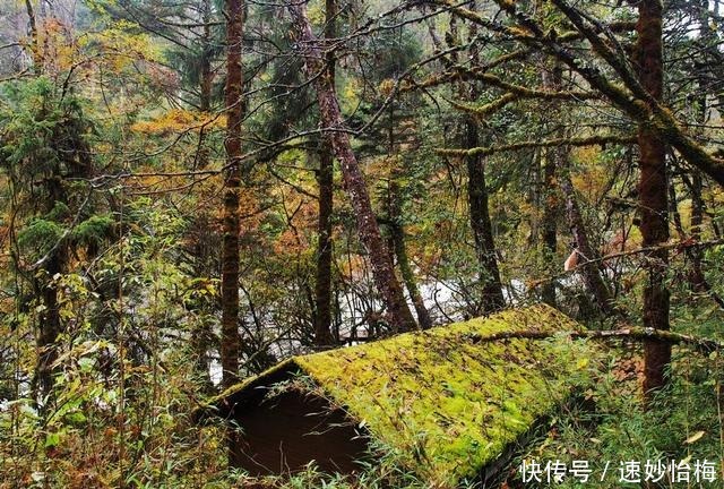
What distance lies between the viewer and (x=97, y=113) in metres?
9.97

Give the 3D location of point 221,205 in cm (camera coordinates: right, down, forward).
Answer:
(-306, -85, 1134)

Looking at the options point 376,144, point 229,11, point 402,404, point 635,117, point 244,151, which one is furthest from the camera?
point 376,144

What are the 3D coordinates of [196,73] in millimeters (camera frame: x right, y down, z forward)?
(-4536, -4691, 14312)

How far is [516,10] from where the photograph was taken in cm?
269

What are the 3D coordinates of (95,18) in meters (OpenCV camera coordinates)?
(-7.80, -6.61, 15.31)

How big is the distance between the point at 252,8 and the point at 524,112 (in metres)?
9.28

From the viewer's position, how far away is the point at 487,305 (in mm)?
10461

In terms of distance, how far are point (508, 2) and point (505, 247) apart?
470 inches

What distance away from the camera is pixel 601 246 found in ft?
33.0

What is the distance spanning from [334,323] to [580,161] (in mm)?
7789

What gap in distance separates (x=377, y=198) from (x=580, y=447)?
9925mm

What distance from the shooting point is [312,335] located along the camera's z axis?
48.7ft

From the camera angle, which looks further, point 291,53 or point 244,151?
point 244,151

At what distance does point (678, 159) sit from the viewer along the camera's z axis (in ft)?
13.6

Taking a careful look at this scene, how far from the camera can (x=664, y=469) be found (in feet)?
8.78

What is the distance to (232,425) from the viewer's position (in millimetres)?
4961

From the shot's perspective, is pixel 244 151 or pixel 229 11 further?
pixel 244 151

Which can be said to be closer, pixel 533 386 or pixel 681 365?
pixel 681 365

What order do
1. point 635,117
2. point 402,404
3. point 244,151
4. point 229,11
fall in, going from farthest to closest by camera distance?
point 244,151 → point 229,11 → point 402,404 → point 635,117

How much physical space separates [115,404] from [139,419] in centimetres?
21

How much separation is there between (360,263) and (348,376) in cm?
1217

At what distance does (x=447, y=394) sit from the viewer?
431 centimetres
